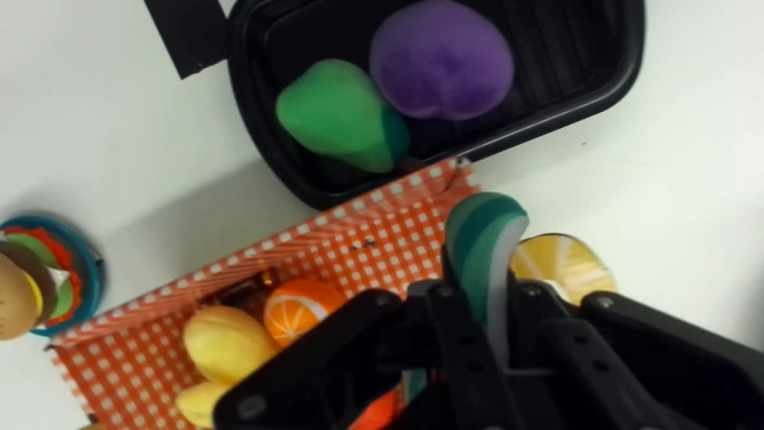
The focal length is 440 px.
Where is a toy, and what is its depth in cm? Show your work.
Location: (441, 64)
Endpoints: (370, 60), (512, 60)
Size in the image = 512 - 370 = 142 px
Actual size ~ 8.1 cm
Depth = focal length * actual size / size in the image = 440 * 8.1 / 142 = 25.1 cm
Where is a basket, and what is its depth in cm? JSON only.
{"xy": [364, 246], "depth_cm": 32.3}
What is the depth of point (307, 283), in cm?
29.9
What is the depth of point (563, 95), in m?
0.294
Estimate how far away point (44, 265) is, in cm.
31.6
